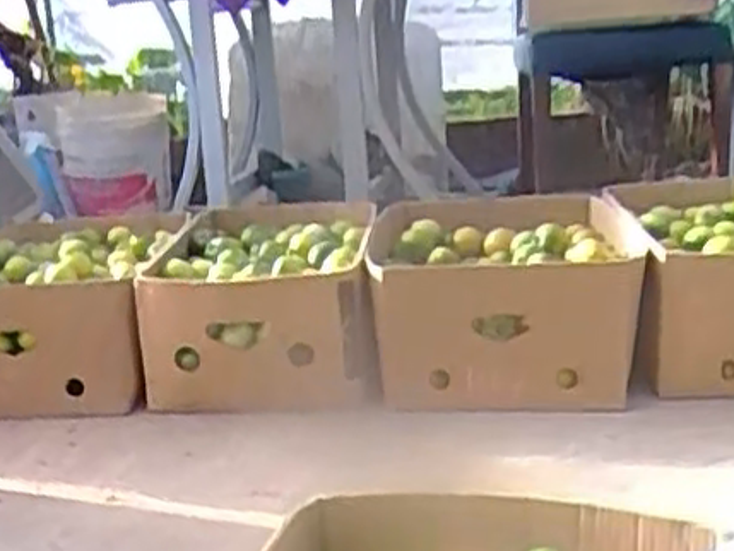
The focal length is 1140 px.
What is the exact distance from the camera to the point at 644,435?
1.534 m

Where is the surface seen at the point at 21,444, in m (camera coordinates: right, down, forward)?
(-0.493, 0.241, 1.585)

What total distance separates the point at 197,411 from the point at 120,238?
562mm

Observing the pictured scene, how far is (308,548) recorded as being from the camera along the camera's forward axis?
0.870 meters

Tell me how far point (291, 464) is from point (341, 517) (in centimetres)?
42.2

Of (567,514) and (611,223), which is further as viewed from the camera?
(611,223)

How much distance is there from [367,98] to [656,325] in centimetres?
125.3

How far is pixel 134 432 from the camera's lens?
61.73 inches

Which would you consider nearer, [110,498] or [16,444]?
[110,498]

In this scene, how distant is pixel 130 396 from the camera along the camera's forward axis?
1657 millimetres

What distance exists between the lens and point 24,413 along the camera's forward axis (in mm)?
1661

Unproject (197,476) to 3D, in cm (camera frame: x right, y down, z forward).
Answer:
(-21.5, 25.6, 143.0)

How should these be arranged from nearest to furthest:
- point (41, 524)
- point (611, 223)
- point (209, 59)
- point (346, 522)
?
1. point (346, 522)
2. point (41, 524)
3. point (611, 223)
4. point (209, 59)

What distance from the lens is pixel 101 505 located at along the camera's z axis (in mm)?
1394

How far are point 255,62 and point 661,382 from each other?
1566 millimetres

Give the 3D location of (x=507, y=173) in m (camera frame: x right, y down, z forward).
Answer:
(0.331, -0.242, 2.756)

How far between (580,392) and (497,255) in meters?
0.336

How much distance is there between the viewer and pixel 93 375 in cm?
165.3

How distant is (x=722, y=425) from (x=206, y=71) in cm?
170.1

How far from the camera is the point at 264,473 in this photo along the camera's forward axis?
4.638 feet

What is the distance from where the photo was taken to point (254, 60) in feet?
9.265

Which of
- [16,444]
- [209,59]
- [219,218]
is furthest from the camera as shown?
[209,59]

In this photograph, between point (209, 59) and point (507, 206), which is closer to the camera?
point (507, 206)
